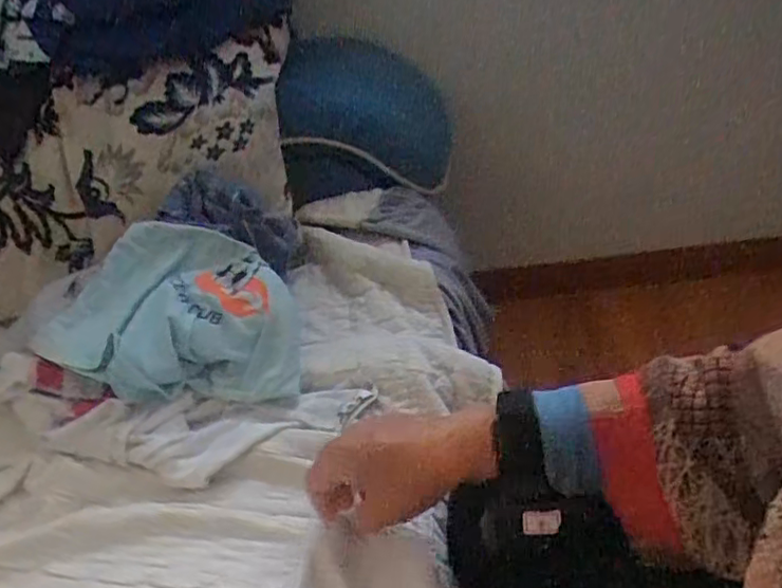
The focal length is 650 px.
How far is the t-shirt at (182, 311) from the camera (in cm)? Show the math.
Endpoints: (32, 337), (300, 337)
True size ≈ 26.4 cm
Size in the image = 300 − 32 = 268 px
Depth = focal length × true size ÷ size in the image = 650 × 26.4 ÷ 268 = 64.0 cm
